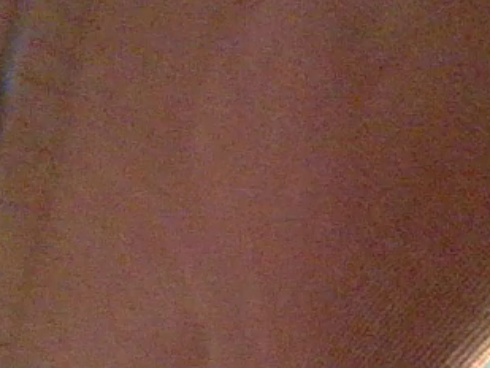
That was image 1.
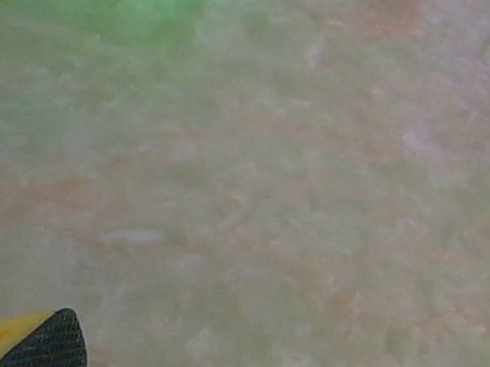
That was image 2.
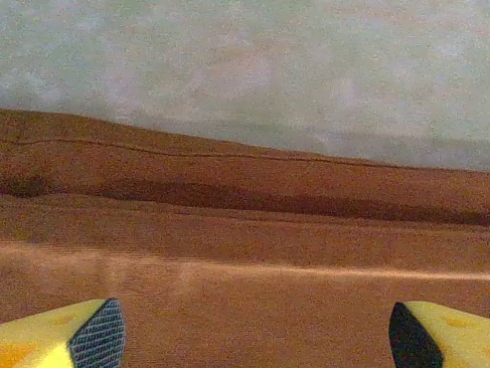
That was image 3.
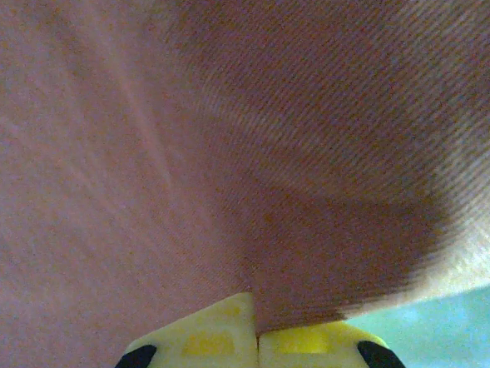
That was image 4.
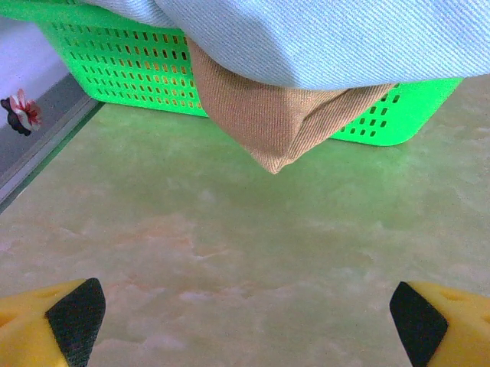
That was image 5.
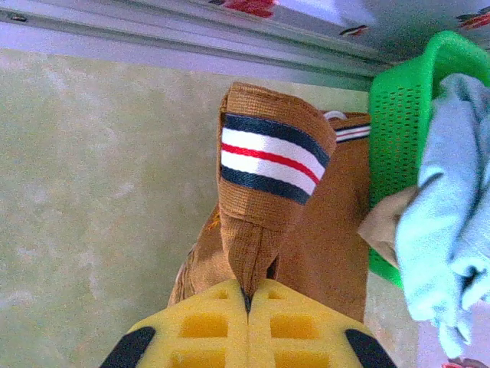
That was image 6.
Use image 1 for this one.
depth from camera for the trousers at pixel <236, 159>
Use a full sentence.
From where the picture was taken, the trousers at pixel <236, 159> is about 178 mm away.

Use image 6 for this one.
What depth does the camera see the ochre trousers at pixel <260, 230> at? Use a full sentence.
The distance between the lens and the ochre trousers at pixel <260, 230> is 94 mm.

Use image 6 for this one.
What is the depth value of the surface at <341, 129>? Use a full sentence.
Along the camera's viewing axis, the surface at <341, 129> is 382 mm out.

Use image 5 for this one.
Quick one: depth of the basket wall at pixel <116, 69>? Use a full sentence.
The distance from the camera to the basket wall at pixel <116, 69> is 235 mm.

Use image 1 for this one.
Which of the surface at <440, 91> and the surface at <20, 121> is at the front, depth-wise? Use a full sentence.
Out of the surface at <440, 91> and the surface at <20, 121>, closest to the camera is the surface at <440, 91>.

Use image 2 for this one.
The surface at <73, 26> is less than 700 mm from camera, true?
yep

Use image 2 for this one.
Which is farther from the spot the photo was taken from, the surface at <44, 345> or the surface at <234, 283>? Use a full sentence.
Checking the surface at <44, 345> against the surface at <234, 283>, the farther from the camera turns out to be the surface at <234, 283>.

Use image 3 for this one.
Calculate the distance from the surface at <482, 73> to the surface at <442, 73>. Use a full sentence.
A straight line from the surface at <482, 73> to the surface at <442, 73> would be 17 mm long.

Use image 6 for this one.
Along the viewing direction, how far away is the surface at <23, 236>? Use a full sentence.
Seen from the camera, the surface at <23, 236> lies at a depth of 205 mm.

